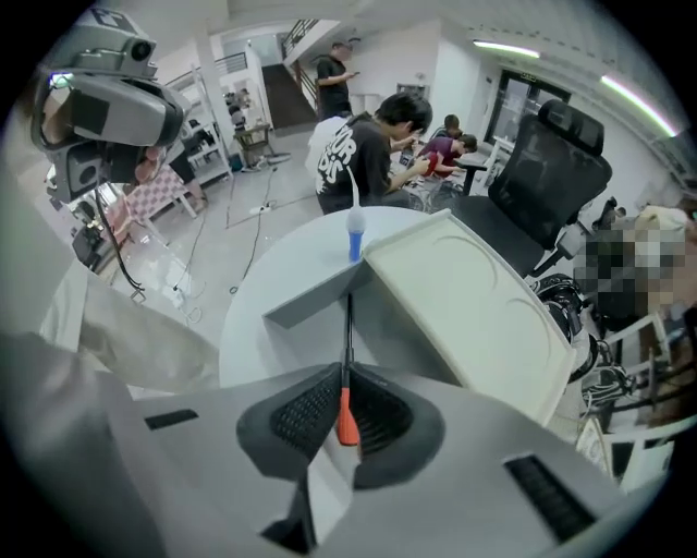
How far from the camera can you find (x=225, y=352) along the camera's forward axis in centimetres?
18.1

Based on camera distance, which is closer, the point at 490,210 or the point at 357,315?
the point at 357,315

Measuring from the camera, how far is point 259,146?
6.626 feet

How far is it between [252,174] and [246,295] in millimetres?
2640

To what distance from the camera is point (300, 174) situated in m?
1.815

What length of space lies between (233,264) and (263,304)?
3.829 feet

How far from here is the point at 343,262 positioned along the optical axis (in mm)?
250

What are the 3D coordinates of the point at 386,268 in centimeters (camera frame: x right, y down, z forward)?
(3.4, -1.3, 15.0)

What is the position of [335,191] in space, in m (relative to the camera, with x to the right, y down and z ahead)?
(-0.068, -0.453, 0.750)

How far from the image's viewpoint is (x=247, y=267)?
106.8 centimetres

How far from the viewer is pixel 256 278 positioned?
0.242 m

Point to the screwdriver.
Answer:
[346, 420]

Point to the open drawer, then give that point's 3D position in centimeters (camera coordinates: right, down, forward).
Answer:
(310, 296), at (-4.0, 1.5, 16.6)

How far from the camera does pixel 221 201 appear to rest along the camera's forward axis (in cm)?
160.0

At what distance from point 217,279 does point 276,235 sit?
56.2 centimetres

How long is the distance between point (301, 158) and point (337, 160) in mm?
2157

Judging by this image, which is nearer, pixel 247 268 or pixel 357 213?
pixel 357 213

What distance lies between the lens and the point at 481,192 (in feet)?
5.423

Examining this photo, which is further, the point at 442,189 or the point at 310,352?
the point at 442,189
